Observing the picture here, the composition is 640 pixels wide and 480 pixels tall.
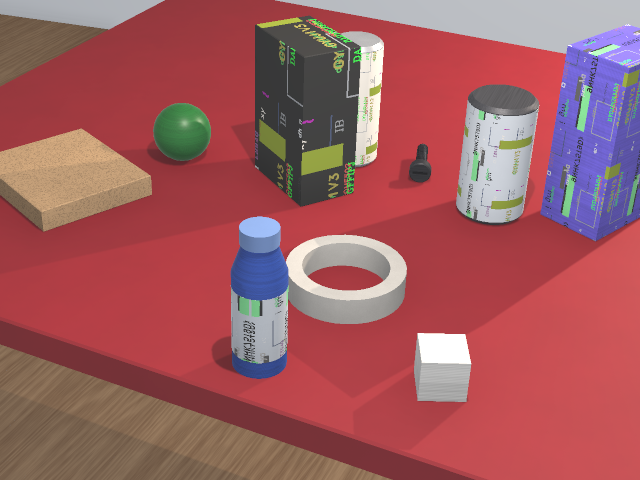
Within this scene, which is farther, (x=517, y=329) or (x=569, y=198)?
(x=569, y=198)

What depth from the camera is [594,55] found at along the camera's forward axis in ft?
3.05

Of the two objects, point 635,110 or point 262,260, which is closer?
point 262,260

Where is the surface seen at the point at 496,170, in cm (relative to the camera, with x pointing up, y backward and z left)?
(6.5, -98.4, -16.5)

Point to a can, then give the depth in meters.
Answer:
[496,153], 0.975 meters

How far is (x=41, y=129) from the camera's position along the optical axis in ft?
3.83

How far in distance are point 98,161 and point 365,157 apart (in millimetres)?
275

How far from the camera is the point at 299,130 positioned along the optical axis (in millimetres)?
999

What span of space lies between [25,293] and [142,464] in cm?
118.0

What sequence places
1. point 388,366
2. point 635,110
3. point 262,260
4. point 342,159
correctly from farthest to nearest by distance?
1. point 342,159
2. point 635,110
3. point 388,366
4. point 262,260

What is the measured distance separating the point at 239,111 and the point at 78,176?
258 mm

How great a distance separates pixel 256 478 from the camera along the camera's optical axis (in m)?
1.98

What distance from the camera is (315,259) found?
932mm

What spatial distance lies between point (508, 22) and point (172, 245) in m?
2.80

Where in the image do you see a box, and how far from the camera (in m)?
(68, 179), 1.023 m

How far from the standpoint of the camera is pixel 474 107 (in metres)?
0.97

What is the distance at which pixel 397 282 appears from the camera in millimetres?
883

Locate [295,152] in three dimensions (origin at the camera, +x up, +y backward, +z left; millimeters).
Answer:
(85, -1017, 24)

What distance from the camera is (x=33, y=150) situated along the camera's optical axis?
3.524 ft
